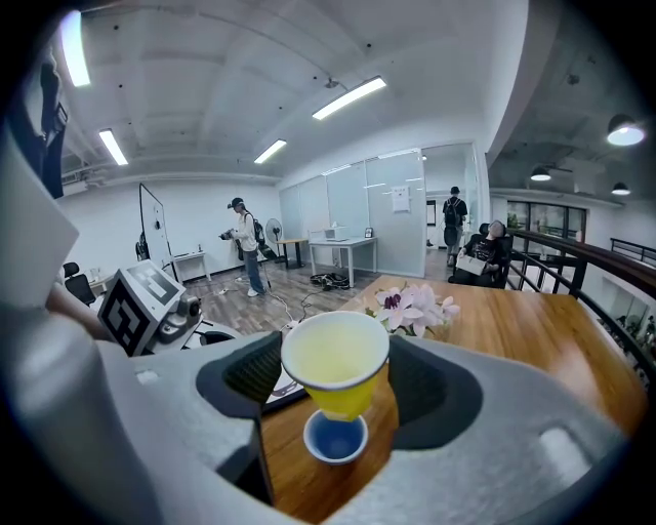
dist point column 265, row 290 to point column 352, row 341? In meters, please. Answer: Approximately 2.984m.
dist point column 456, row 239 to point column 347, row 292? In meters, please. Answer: Approximately 2.615m.
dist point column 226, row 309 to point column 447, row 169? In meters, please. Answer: Approximately 5.811m.
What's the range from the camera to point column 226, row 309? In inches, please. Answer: Approximately 82.1in.
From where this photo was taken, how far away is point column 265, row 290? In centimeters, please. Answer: Approximately 274.7cm.
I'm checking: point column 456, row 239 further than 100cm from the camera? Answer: Yes.
